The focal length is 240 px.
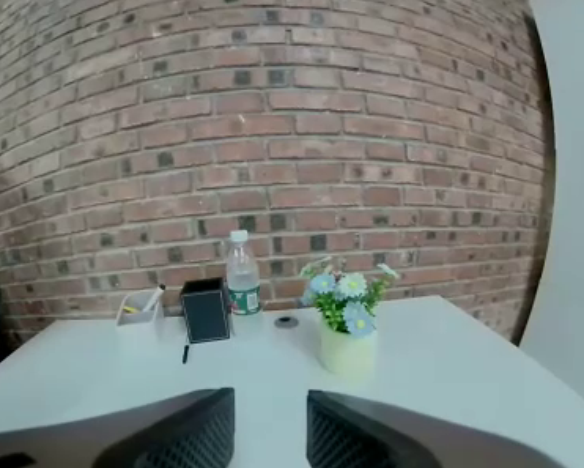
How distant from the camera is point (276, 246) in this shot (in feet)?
1.955

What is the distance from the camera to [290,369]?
0.369 meters

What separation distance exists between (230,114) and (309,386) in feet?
1.936

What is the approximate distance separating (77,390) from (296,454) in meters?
0.406

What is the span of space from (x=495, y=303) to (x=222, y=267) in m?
0.983

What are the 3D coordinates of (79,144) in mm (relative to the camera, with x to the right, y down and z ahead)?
(-537, -259, 481)

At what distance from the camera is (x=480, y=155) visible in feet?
2.098

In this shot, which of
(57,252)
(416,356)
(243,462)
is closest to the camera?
(243,462)

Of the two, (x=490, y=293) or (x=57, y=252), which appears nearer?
(x=57, y=252)

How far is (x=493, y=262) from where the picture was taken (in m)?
0.707

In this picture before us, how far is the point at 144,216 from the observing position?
537mm

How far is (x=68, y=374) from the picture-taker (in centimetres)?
30.6

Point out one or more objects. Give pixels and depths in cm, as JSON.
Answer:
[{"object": "brick wall", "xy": [240, 115], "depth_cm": 54.1}]

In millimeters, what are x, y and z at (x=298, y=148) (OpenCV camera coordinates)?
(16, -204, 570)

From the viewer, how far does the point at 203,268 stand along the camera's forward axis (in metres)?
0.577

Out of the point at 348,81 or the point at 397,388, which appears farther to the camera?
the point at 348,81

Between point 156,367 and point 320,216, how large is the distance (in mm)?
499

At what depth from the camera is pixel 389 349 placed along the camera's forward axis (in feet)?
1.363
